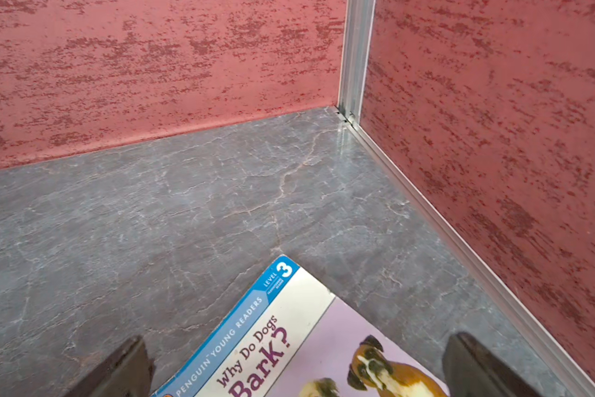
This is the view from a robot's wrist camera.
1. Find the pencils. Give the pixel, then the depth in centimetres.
not visible
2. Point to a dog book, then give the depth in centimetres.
x=288, y=374, 24 centimetres
